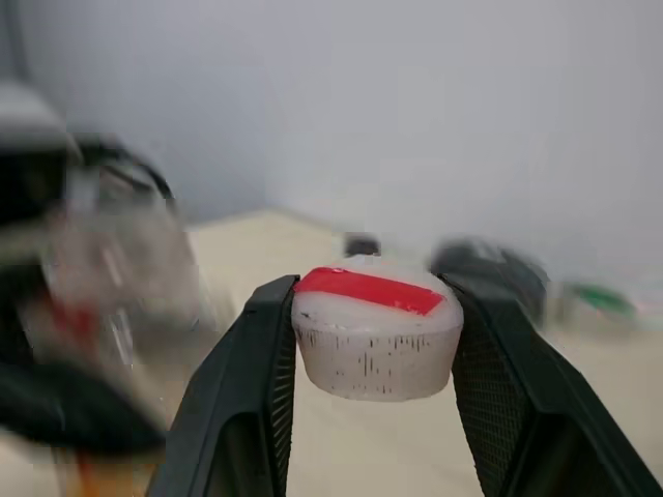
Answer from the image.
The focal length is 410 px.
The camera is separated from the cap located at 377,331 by 7.4 centimetres.
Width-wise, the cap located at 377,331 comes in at 3.2 centimetres.
